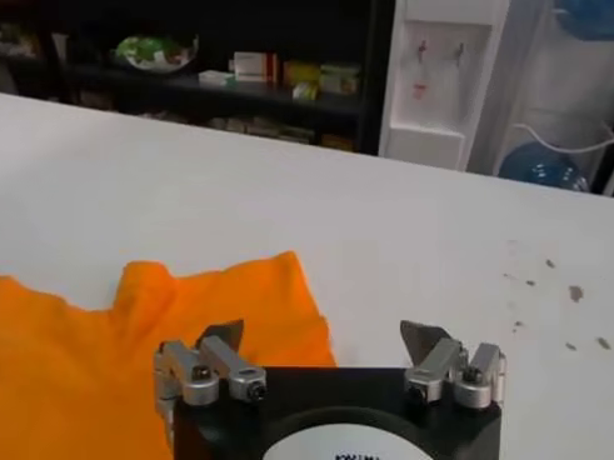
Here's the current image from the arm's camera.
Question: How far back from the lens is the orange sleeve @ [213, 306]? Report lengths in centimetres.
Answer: approximately 27.4 cm

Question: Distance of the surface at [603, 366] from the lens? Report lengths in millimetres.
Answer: approximately 238 mm

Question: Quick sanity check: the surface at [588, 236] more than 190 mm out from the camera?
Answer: yes

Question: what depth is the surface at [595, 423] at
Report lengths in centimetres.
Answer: approximately 21.2 cm

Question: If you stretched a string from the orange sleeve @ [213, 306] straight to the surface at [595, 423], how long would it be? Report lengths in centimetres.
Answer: approximately 22.7 cm

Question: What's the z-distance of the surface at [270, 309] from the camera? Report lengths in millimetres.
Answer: approximately 272 mm

